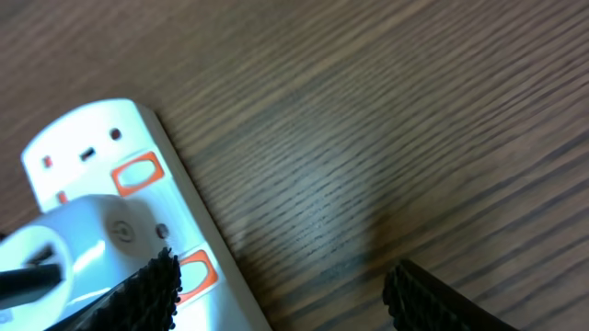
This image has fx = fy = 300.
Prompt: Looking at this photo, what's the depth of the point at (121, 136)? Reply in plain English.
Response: Estimated at 0.149m.

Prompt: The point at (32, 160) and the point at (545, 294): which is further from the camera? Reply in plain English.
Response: Farther: the point at (32, 160)

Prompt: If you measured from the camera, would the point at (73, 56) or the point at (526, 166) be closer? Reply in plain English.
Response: It looks like the point at (526, 166) is nearer.

